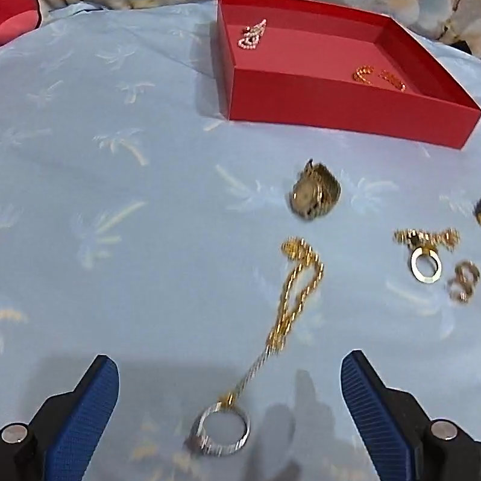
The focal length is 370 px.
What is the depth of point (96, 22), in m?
0.396
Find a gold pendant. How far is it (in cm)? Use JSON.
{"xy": [426, 252], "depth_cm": 20.3}
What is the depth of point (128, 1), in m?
0.486
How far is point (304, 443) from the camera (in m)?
0.131
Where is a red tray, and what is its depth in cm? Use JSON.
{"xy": [348, 111], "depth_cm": 27.4}
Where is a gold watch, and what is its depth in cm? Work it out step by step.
Location: (314, 195)
Edges: (294, 182), (336, 203)
Size in pixels = √((336 − 294)² + (203 − 182)²) = 47 px
True size ≈ 2.8 cm
Depth = focal length × true size / size in pixels = 370 × 2.8 / 47 = 22.0 cm
